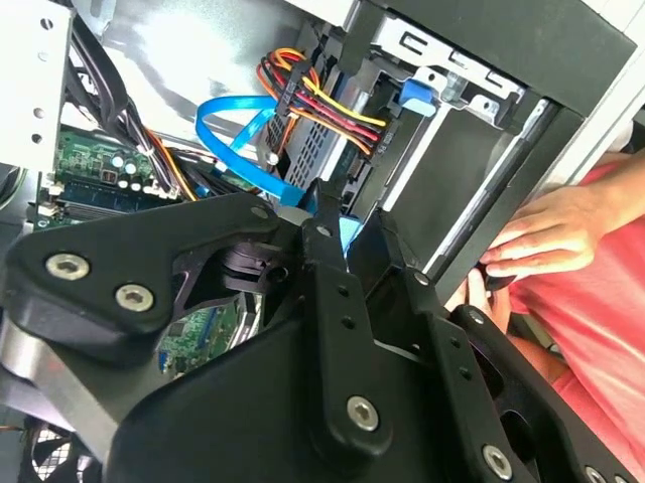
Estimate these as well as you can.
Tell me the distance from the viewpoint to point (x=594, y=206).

Maybe 44.7 centimetres.

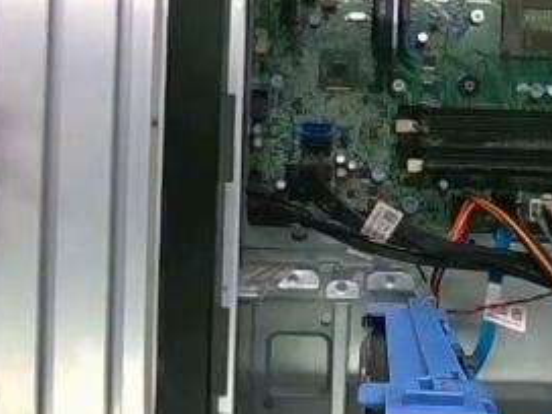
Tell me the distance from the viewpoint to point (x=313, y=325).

Maybe 45.4 centimetres.

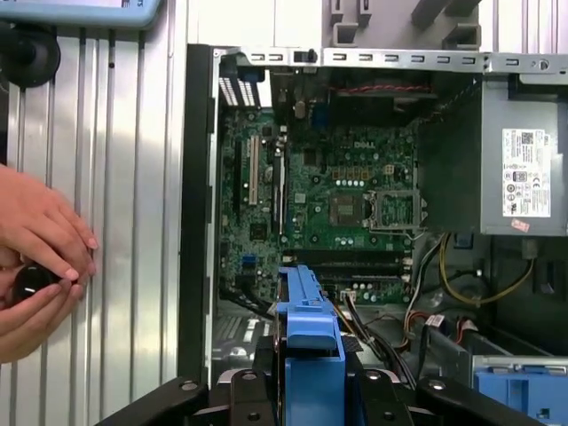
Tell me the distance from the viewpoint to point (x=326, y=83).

Maybe 32.1 centimetres.

